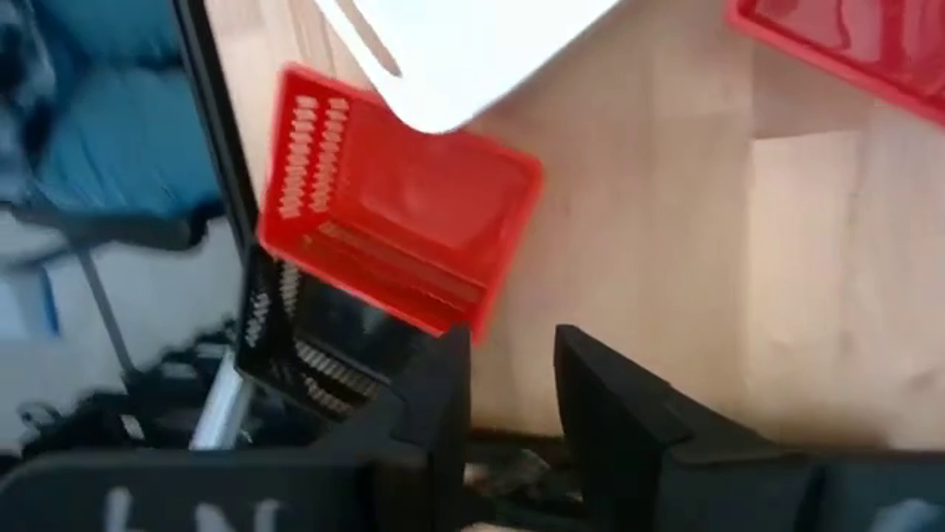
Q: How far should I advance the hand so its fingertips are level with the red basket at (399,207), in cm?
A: 22.4 cm
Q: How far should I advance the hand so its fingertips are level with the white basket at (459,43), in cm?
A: 20.8 cm
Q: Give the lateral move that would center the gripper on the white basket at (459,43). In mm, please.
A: left: 18 mm
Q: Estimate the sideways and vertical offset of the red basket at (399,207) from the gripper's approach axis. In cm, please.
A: left: 6.1 cm, then down: 2.1 cm
